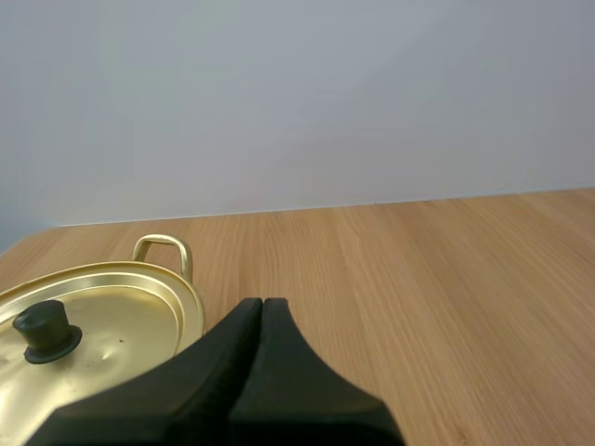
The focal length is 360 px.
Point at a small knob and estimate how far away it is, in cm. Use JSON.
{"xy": [46, 329], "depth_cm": 19.3}
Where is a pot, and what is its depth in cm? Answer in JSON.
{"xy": [193, 311], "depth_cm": 22.5}
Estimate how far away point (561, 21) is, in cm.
41.1
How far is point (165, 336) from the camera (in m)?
0.214
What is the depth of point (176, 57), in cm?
40.5
